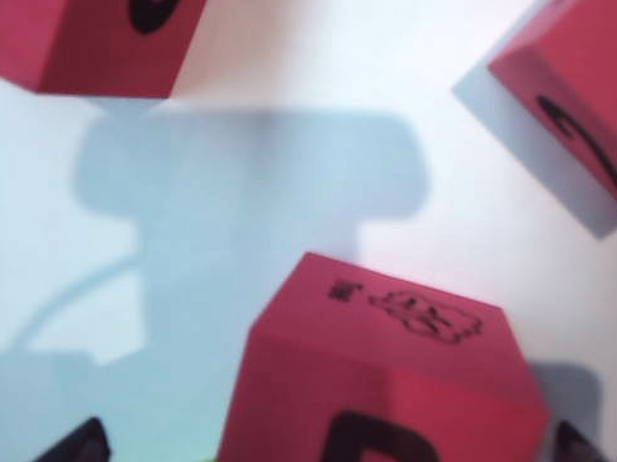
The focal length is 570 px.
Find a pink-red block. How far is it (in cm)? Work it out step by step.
Pixel: (388, 396)
Endpoints: (239, 378), (534, 456)
Apparent size = sqrt((534 - 239)^2 + (456 - 378)^2) = 305 px
Real size ≈ 5.0 cm
Depth = focal length * real size / apparent size = 570 * 5.0 / 305 = 9.3 cm
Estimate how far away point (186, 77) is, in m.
0.136
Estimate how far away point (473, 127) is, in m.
0.135
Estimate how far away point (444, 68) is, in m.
0.133
